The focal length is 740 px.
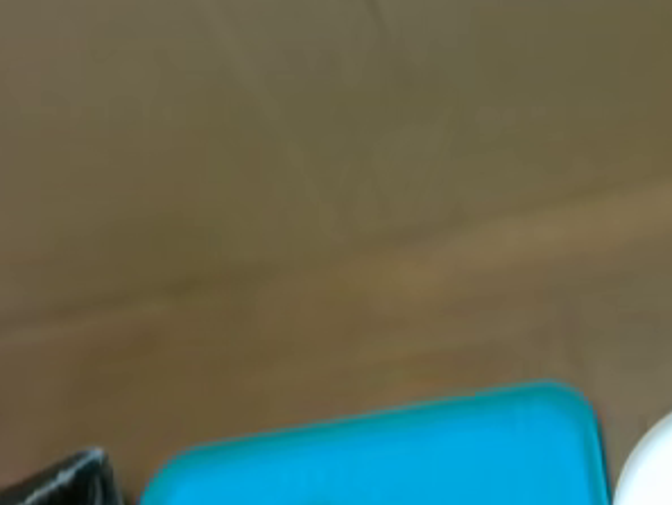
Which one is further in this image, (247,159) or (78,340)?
(78,340)

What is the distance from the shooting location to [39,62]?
730mm

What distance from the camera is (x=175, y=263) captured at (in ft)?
2.95

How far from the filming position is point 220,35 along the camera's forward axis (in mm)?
669

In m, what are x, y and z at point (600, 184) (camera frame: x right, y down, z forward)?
(0.264, -0.068, 0.701)

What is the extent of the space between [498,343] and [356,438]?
0.15 meters

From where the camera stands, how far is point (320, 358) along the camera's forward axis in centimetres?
75.2

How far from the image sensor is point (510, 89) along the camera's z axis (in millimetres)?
645

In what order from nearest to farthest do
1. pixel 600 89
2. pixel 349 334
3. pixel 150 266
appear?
pixel 600 89 → pixel 349 334 → pixel 150 266

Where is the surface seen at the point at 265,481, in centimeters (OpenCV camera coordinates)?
(-5.8, 20.0, 67.3)

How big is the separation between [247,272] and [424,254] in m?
0.22

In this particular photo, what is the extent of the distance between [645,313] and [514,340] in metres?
0.12

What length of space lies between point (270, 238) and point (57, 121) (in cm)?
23.9

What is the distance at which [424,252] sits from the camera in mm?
791

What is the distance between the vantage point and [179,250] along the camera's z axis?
88.1 centimetres

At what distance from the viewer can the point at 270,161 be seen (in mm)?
762

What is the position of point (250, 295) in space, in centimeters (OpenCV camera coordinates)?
(-9.3, 4.8, 87.1)

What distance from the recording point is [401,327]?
731 mm

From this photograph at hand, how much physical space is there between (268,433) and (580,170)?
39.0cm

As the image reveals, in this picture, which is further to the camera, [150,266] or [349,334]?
[150,266]

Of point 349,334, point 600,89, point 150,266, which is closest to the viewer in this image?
point 600,89

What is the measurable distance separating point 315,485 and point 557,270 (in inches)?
11.62
